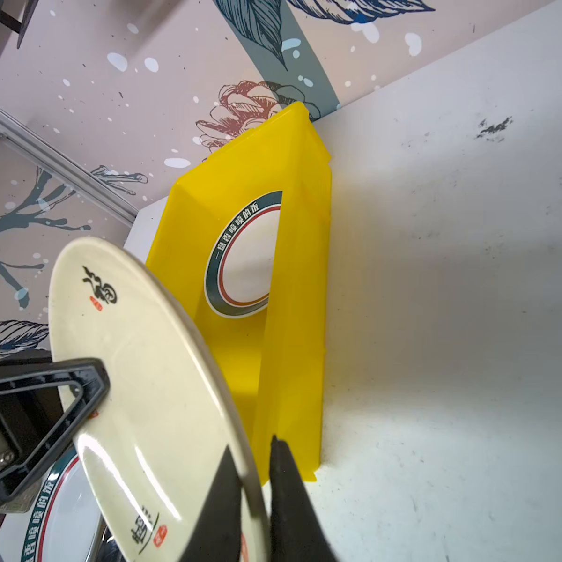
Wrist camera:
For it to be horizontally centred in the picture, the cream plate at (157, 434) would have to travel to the right.
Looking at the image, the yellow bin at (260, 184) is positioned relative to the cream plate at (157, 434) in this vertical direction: up.
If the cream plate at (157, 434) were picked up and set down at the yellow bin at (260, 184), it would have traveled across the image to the right.
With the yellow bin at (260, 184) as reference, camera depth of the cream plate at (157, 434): closer.
